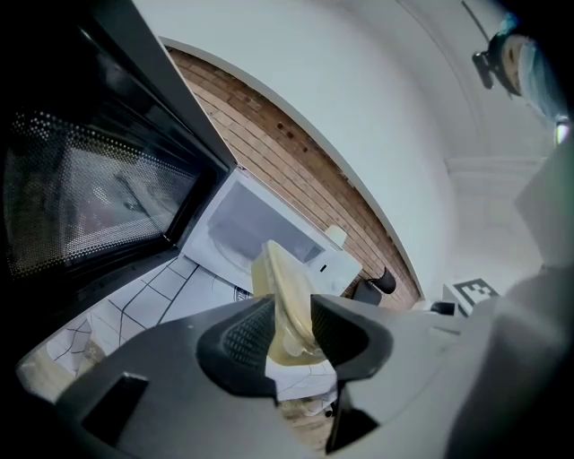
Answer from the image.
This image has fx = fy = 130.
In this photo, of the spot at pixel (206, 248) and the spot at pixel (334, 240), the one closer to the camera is the spot at pixel (206, 248).
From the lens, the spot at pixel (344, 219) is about 88.2cm away.
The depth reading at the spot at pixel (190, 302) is 19.6cm.
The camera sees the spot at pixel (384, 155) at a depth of 69.1cm.
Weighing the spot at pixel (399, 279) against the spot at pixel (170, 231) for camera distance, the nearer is the spot at pixel (170, 231).
